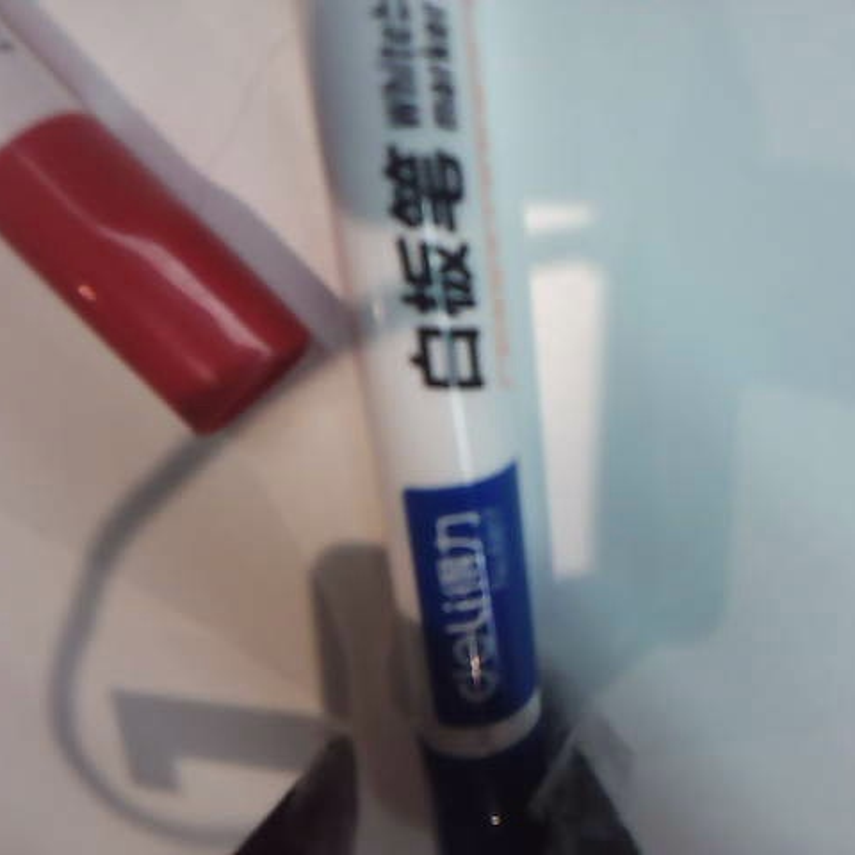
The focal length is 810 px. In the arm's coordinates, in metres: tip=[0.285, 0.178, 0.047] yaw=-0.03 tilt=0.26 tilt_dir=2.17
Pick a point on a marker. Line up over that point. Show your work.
Marker: pixel (394, 61)
Spot straight below the gripper: (458, 740)
Offset right in the picture: about -0.004 m
Offset up in the picture: about 0.073 m
Picture right, in the arm's axes = (cos(yaw), sin(yaw)) = (cos(-0.03), sin(-0.03)) = (1.000, -0.030)
Picture up, in the arm's axes = (-sin(yaw), cos(yaw)) = (0.030, 1.000)
Move = offset right * picture right + offset up * picture up = -0.004 * (1.000, -0.030) + 0.073 * (0.030, 1.000) = (-0.002, 0.073) m
Goal = tip + move = (0.285, 0.178) + (-0.002, 0.073) = (0.283, 0.251) m
Length of the move = sqrt((-0.002)^2 + 0.073^2) = 0.073 m
Lined up already (within 0.02 m)? 0.073 >= 0.02, so no
